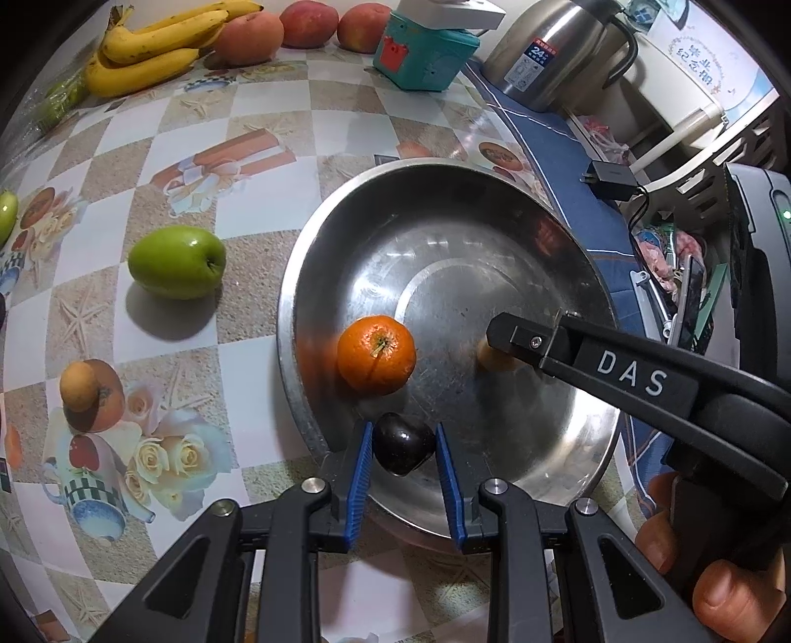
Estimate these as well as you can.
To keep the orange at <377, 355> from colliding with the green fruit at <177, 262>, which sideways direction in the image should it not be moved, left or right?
Left.
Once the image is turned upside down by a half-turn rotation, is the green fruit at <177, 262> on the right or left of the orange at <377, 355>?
Right.
